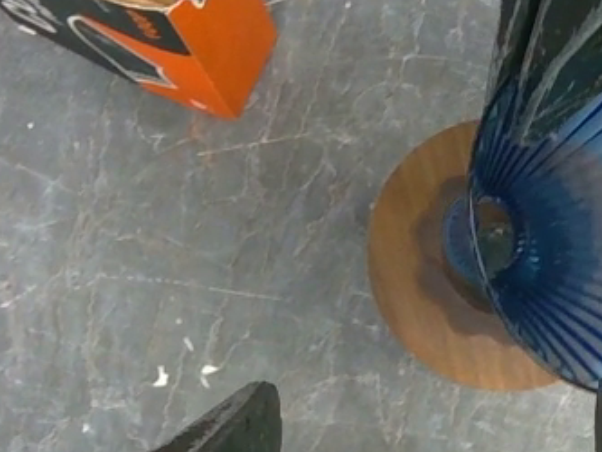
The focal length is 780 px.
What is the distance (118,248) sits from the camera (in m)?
0.44

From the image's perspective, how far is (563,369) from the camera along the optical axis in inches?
7.27

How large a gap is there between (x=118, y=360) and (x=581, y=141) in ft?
0.95

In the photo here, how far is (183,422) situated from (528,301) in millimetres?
245

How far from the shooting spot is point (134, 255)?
1.445ft

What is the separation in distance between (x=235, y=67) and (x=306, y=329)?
13.8cm

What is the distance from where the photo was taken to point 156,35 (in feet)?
1.13

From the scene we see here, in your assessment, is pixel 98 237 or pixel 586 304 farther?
pixel 98 237

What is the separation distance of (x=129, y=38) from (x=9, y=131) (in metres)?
0.13

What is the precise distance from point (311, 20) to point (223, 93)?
78 millimetres

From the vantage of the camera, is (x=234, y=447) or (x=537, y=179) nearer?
(x=234, y=447)

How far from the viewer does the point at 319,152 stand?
1.436ft

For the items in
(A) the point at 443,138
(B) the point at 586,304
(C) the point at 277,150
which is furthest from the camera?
(C) the point at 277,150

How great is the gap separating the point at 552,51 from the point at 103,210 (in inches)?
12.68

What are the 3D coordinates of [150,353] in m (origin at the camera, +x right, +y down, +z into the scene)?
(-0.077, 0.068, 0.429)

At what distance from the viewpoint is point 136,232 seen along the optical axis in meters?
0.44

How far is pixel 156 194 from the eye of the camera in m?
0.45

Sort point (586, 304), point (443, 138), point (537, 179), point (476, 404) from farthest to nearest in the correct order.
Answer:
point (476, 404) > point (443, 138) > point (537, 179) > point (586, 304)

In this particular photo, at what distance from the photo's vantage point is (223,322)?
1.402 feet

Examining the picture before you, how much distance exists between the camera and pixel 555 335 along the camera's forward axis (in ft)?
0.68

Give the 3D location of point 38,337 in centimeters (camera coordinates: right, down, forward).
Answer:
(-13.6, 6.0, 43.9)

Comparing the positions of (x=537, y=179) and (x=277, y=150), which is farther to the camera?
(x=277, y=150)

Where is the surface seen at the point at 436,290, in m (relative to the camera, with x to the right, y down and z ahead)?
(0.048, 0.023, 0.273)
